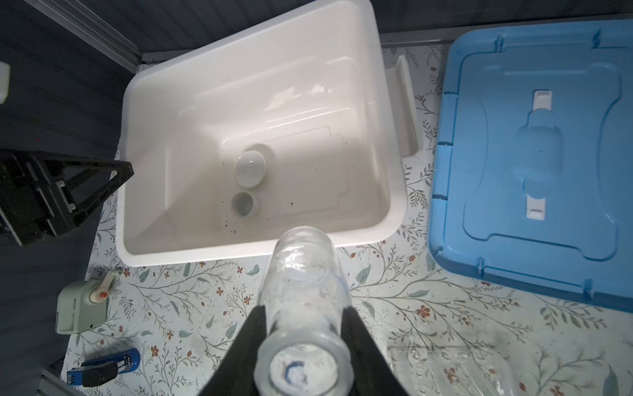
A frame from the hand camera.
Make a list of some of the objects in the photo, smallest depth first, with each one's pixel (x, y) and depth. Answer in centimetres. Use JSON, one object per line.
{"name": "clear plastic tray", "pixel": [447, 371], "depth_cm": 29.2}
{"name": "blue stapler", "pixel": [97, 372], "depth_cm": 38.8}
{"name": "white cup", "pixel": [243, 204], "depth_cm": 41.1}
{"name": "green pencil sharpener", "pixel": [82, 305], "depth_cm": 43.2}
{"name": "white plastic bin", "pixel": [232, 144], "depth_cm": 43.7}

